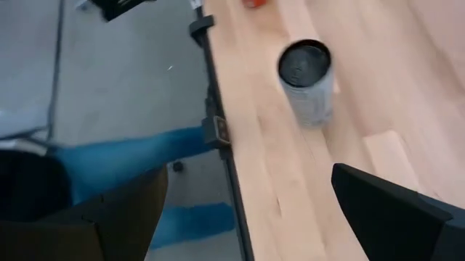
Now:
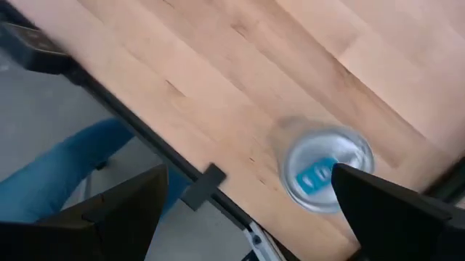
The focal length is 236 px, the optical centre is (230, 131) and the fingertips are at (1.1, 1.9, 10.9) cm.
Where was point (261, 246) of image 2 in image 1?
out of view
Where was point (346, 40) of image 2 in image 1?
out of view
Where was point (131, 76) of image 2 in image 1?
[256, 179]
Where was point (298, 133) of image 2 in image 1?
out of view
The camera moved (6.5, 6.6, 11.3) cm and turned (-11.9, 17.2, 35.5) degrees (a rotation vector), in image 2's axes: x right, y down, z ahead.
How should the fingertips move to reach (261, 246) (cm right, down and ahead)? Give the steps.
In image 1: out of view, so can't triangulate
Depth ≈ 27.2 cm
Right of the camera = (x − centre x) × depth ÷ focal length = (261 − 230) × 27.2 ÷ 236 = 3.6 cm
Down from the camera = (y − centre y) × depth ÷ focal length = (246 − 131) × 27.2 ÷ 236 = 13.3 cm
From the fingertips = (right, down, depth) − fingertips = (3.6, 13.3, 27.2) − (1.1, 1.9, 10.9) = (2.5, 11.4, 16.3) cm
Would closing now pinch that exact spot? no
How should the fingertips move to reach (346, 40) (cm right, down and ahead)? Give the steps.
In image 1: out of view, so can't triangulate
Depth ≈ 24.7 cm
Right of the camera ≈ 12.3 cm
Down from the camera ≈ -9.6 cm
From the fingertips = (right, down, depth) − fingertips = (12.3, -9.6, 24.7) − (1.1, 1.9, 10.9) = (11.2, -11.5, 13.8) cm
Would closing now pinch that exact spot? no
